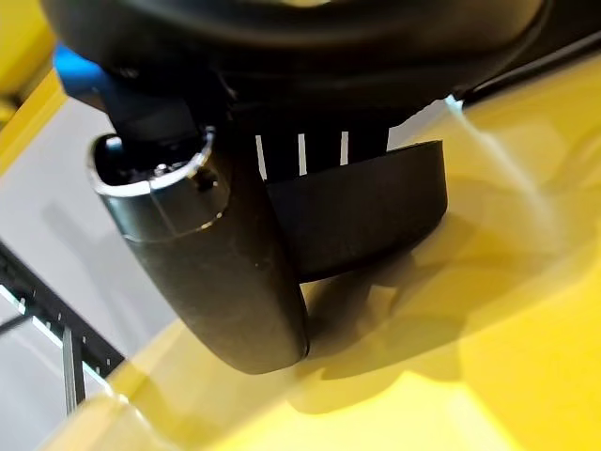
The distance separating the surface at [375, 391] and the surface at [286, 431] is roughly 3.0 cm.
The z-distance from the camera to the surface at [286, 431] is 8.1 cm.
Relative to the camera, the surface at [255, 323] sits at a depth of 7.3 cm.
